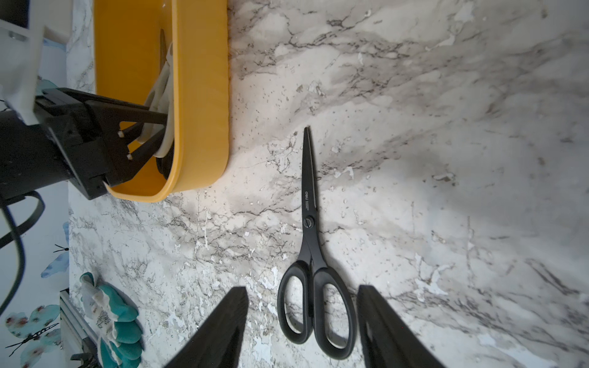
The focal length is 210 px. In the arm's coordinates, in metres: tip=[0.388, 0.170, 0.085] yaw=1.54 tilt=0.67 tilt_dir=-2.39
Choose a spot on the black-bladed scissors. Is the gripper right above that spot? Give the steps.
Black-bladed scissors: pixel (320, 275)
Going straight down, the gripper lands at: (345, 250)
Gap right in the picture ≈ -0.018 m
Gap up in the picture ≈ -0.021 m
Picture right, in the arm's axes = (cos(yaw), sin(yaw)) = (cos(1.54), sin(1.54)) = (0.031, 1.000)
Picture up, in the arm's axes = (-sin(yaw), cos(yaw)) = (-1.000, 0.031)
Move = gap right × picture right + gap up × picture up = -0.018 × (0.031, 1.000) + (-0.021) × (-1.000, 0.031) = (0.020, -0.019) m
Target = tip + move = (0.388, 0.170) + (0.020, -0.019) = (0.408, 0.151) m
Distance to move = √(0.020² + (-0.019)²) = 0.028 m
Lined up (within 0.02 m)? 0.028 ≥ 0.02, so no
